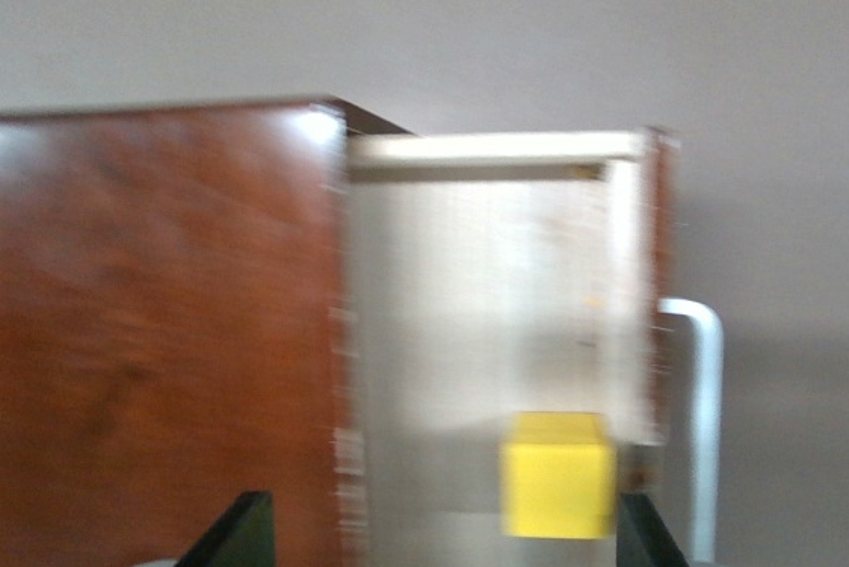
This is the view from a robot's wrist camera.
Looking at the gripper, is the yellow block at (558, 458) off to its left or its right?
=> right
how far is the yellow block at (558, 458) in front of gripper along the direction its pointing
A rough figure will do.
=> 0.10 meters
